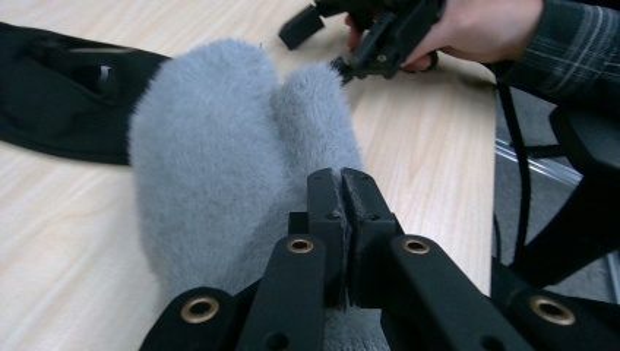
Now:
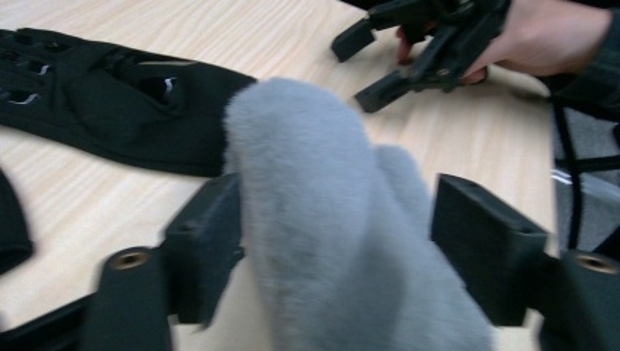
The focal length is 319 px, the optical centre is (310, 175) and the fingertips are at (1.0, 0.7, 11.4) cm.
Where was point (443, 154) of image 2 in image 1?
[389, 140]
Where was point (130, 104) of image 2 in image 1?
[61, 93]
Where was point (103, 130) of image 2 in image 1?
[29, 121]
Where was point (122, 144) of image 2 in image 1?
[50, 135]
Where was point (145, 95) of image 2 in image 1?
[77, 84]
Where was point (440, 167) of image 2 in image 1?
[385, 153]
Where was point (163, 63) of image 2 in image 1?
[96, 50]
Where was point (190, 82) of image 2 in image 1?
[126, 70]
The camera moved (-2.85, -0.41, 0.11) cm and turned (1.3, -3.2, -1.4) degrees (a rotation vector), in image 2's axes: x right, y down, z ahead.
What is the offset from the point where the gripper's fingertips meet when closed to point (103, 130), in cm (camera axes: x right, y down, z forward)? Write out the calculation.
Same point in image 1: (29, 121)
Lens distortion: small
With the camera's turn undone = (29, 121) rotated by (-1.3, 3.2, 1.4) degrees = (61, 124)
Parallax in x = 61 - 103 = -42 px
Pixels from centre = 61 - 310 = -249 px
Depth = (focal length * move right - pixels from centre * move ahead) / parallax = (319 * (-2.85) - (-249) * 0.11) / (-42) = (-909.15 - (-27.39)) / (-42) = -881.76 / (-42) = 21.0 cm
Right of the camera ≈ -13.8 cm
Down from the camera ≈ -3.0 cm
From the fingertips = (right, down, depth) - fingertips = (-13.8, -3.0, 21.0) - (1.0, 0.7, 11.4) = (-14.8, -3.7, 9.6) cm
Between the fingers? no
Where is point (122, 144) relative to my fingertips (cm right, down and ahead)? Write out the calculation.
Same point in image 1: (50, 135)
Lens distortion: small
With the camera's turn undone = (50, 135) rotated by (-1.3, 3.2, 1.4) degrees = (80, 138)
Parallax in x = 80 - 122 = -42 px
Pixels from centre = 80 - 310 = -230 px
Depth = (focal length * move right - pixels from centre * move ahead) / parallax = (319 * (-2.85) - (-230) * 0.11) / (-42) = (-909.15 - (-25.3)) / (-42) = -883.85 / (-42) = 21.0 cm
Right of the camera = (x - centre x) * depth / focal length = (122 - 310) * 21.0 / 319 = -12.4 cm
Down from the camera = (y - centre y) * depth / focal length = (144 - 175) * 21.0 / 319 = -2.0 cm
From the fingertips = (right, down, depth) - fingertips = (-12.4, -2.0, 21.0) - (1.0, 0.7, 11.4) = (-13.4, -2.7, 9.6) cm
Between the fingers? no
